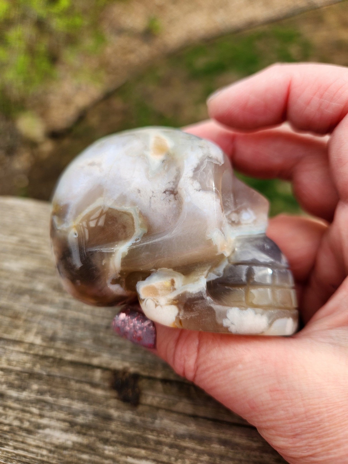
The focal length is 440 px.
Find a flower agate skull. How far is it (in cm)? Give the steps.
Pixel: (169, 236)
Endpoints: (64, 173), (296, 311)
Span in pixels = √((296 - 64)² + (311 - 173)²) = 270 px
Actual span ≈ 7.3 cm
Distance from the camera = focal length × actual span / span in pixels = 440 × 7.3 / 270 = 11.9 cm
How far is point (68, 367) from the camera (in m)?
0.13
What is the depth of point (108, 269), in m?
0.12
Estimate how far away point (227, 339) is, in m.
0.12
